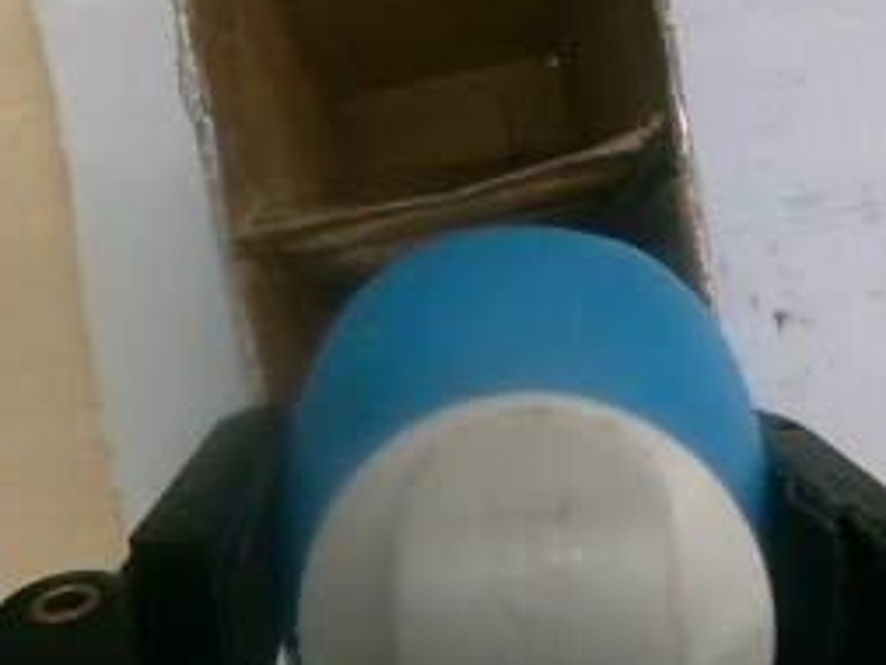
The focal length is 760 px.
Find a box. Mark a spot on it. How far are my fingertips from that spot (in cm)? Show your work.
Where the fingertips would meet: at (492, 453), depth ≈ 11.4 cm
Box: at (425, 110), depth ≈ 32.7 cm
Ahead = object depth − fingertip depth = 32.7 − 11.4 = 21.3 cm
Right of the fingertips ≈ -1.1 cm
Down from the fingertips ≈ -13.4 cm
Distance = √(ahead² + right² + down²) = √(21.3² + (-1.1)² + (-13.4)²) = 25.2 cm
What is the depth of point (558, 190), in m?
0.190
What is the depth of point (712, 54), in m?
0.320
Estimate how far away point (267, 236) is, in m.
0.180
